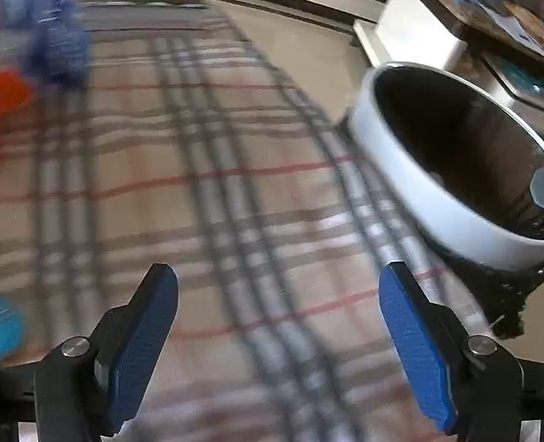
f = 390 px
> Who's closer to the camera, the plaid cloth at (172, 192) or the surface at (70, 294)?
the surface at (70, 294)
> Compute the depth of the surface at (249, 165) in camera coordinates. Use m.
0.193 metres
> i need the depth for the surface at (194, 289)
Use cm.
15.5 centimetres
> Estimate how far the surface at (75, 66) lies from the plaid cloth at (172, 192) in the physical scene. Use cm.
8.9 centimetres
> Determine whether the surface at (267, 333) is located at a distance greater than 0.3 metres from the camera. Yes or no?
no
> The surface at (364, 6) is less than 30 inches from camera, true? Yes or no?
no
